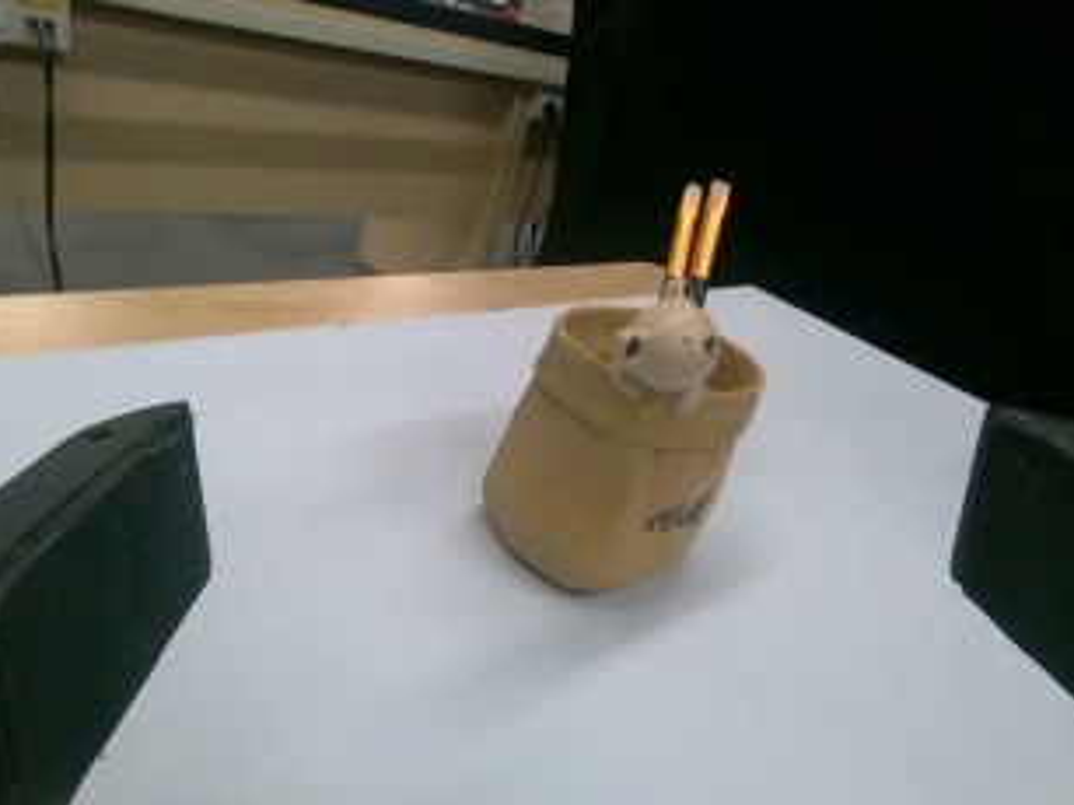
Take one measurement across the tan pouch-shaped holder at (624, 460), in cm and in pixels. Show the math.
Physical size ≈ 7.3 cm
Edges: (520, 404), (716, 496)
Size in pixels = √((716 - 520)² + (496 - 404)²) = 217 px
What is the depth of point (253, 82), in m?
1.449
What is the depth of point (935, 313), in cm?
107.7
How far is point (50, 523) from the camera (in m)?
0.065
